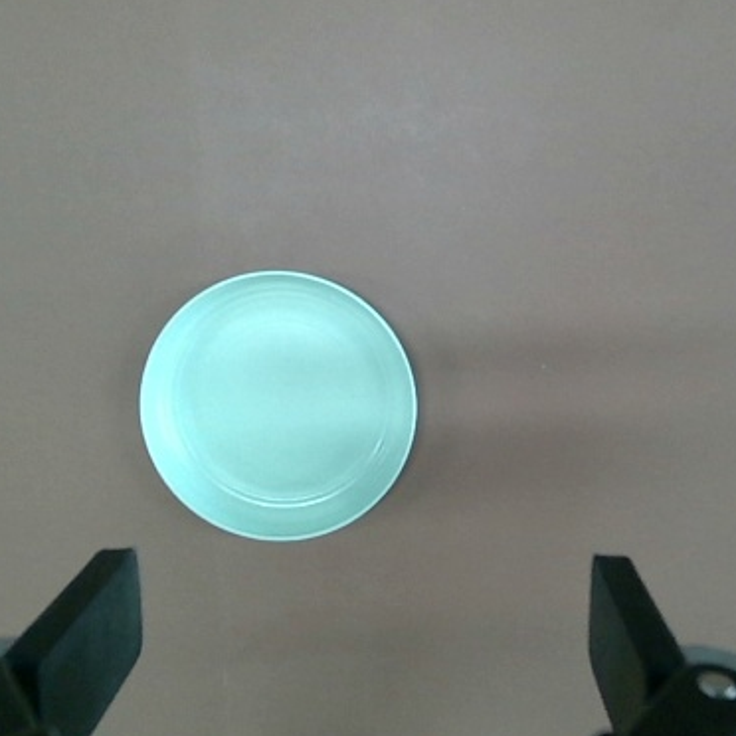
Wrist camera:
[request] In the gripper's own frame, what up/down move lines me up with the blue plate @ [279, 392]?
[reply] down by 6.2 centimeters
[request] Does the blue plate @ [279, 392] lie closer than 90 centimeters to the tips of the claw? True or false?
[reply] true
